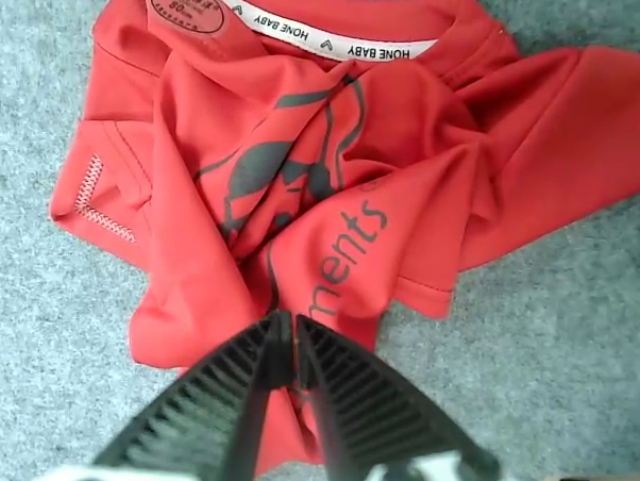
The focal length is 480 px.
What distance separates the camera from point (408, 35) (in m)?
0.200

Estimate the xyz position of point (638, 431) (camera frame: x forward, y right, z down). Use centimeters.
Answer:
(22.2, 14.8, 8.8)

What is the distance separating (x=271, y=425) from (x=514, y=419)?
4.54 inches

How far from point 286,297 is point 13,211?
16.1 cm

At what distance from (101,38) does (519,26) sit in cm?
17.6

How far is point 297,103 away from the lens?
0.589 feet

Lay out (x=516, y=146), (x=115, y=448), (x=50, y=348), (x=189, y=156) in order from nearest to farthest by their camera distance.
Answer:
(x=115, y=448) → (x=516, y=146) → (x=189, y=156) → (x=50, y=348)

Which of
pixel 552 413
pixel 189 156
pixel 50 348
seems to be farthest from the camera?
pixel 50 348

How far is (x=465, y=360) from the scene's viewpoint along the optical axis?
23.0cm

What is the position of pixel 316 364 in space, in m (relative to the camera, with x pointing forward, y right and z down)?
(0.109, -0.001, 0.028)

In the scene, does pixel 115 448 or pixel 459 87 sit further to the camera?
pixel 459 87

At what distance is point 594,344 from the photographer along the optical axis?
21.8 cm

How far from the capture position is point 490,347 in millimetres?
226

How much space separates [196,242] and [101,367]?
0.408 ft

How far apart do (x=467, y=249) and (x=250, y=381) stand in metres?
0.113

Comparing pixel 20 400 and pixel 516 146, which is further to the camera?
pixel 20 400

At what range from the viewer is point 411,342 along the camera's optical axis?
0.232 m

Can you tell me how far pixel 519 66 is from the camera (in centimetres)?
18.5

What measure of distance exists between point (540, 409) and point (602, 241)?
0.272ft

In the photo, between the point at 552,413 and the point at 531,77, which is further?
the point at 552,413

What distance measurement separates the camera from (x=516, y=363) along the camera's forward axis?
0.739 feet

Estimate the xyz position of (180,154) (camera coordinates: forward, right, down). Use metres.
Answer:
(0.197, -0.057, -0.035)

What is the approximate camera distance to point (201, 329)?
0.628 ft
